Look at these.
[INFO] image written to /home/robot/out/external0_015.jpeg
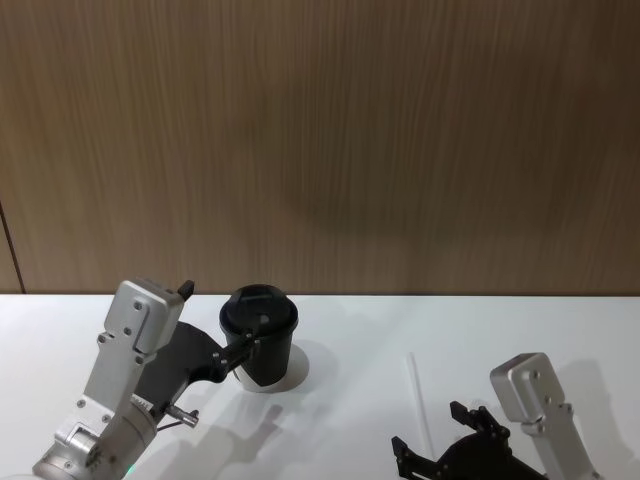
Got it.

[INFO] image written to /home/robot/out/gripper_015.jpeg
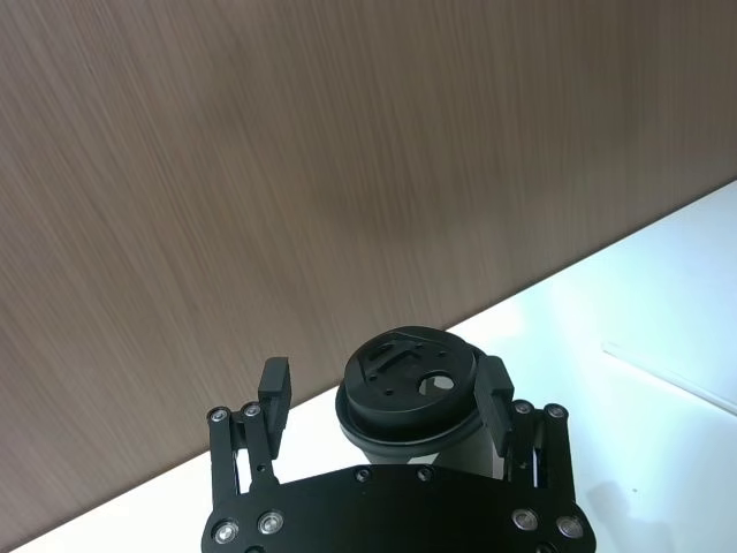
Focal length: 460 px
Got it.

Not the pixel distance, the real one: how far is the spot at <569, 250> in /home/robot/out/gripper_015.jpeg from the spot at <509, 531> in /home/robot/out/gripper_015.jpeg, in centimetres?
46.1 cm
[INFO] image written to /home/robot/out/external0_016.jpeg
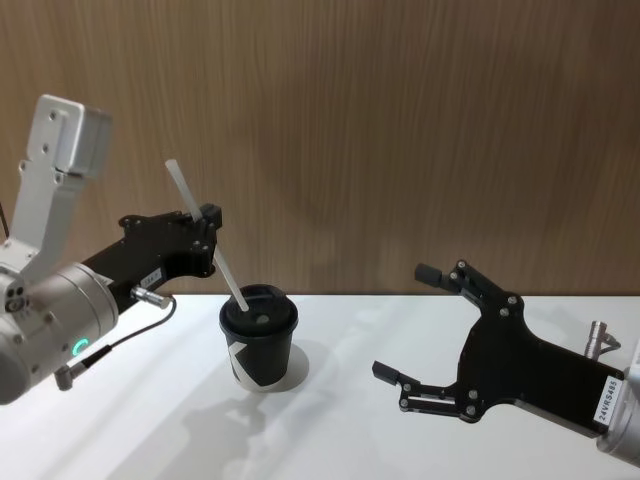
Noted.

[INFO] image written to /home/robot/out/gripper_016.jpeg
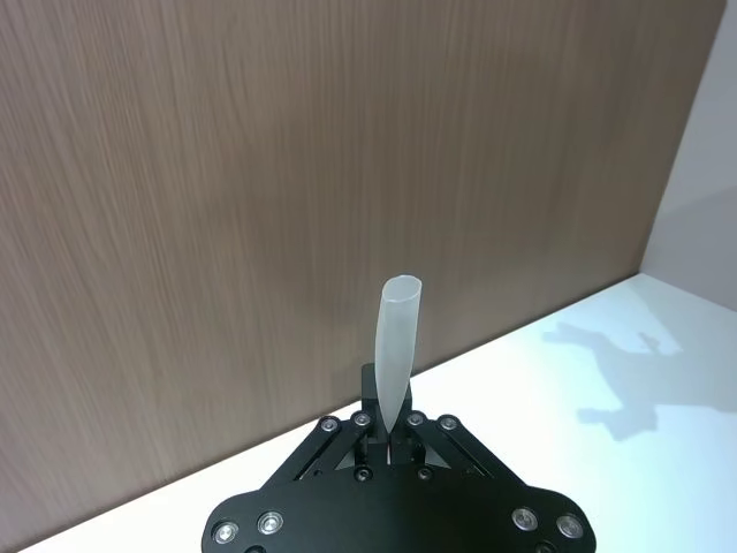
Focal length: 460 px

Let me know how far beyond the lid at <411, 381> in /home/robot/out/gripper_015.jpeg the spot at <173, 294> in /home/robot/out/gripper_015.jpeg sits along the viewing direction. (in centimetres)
11.2 cm
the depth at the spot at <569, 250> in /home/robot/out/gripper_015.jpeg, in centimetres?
51.2 cm
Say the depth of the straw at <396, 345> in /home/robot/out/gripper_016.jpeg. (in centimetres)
16.1 cm
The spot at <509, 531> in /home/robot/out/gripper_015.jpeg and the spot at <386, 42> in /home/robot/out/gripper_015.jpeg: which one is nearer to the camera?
the spot at <509, 531> in /home/robot/out/gripper_015.jpeg
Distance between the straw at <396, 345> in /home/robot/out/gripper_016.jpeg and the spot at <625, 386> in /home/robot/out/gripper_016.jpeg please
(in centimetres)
51.0 cm
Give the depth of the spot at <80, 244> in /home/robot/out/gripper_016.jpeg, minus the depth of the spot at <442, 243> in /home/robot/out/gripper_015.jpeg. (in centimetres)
-13.2 cm
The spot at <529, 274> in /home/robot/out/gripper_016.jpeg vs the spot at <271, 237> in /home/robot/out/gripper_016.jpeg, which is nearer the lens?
the spot at <271, 237> in /home/robot/out/gripper_016.jpeg
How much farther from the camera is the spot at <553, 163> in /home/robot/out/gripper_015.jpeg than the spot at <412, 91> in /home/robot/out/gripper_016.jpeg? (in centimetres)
7.0 cm
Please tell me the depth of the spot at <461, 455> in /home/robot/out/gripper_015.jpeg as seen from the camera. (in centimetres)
22.4 cm
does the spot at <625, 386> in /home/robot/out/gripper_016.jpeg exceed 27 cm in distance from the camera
yes
